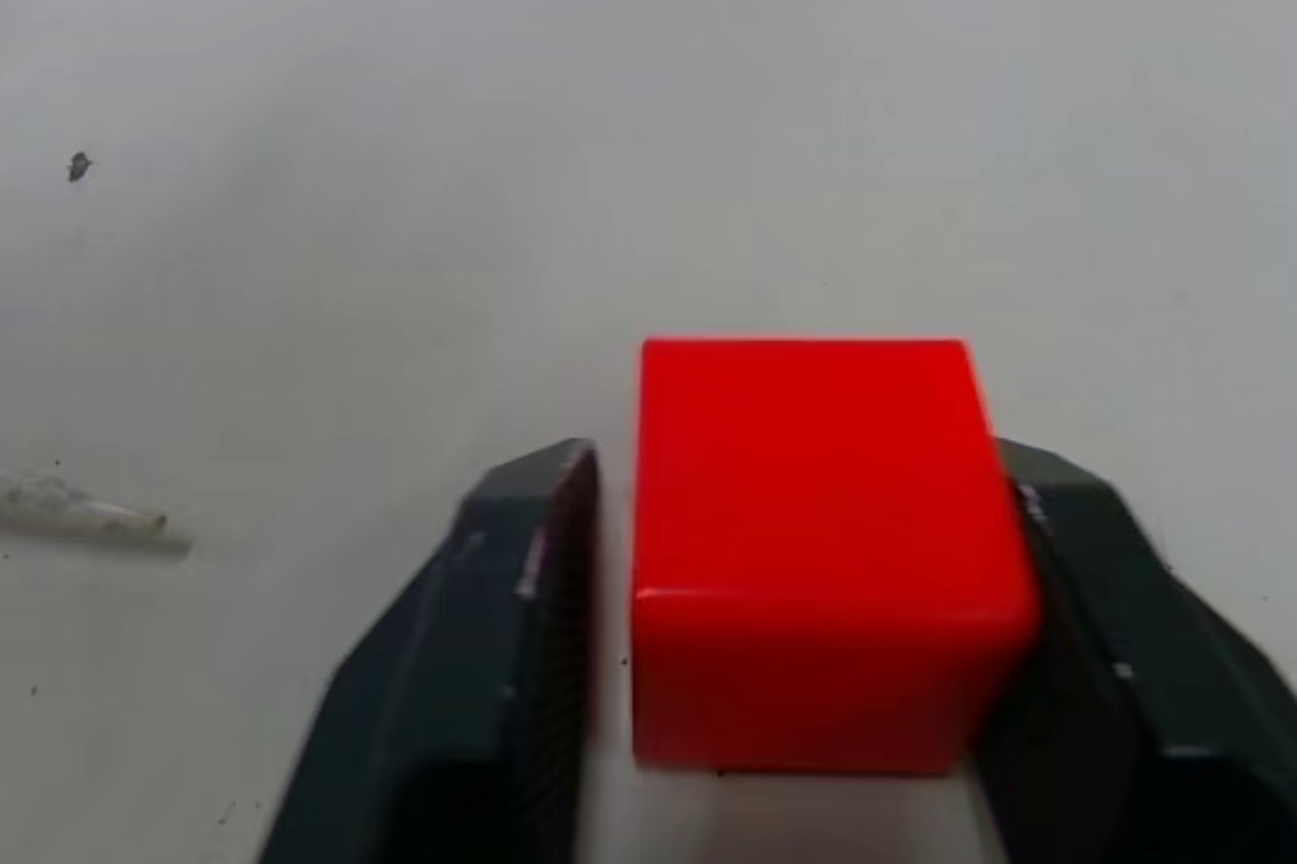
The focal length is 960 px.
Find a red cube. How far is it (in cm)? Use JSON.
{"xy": [835, 592], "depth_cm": 6.8}
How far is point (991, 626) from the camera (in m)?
0.068
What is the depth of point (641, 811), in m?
0.085
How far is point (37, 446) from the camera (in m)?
0.108
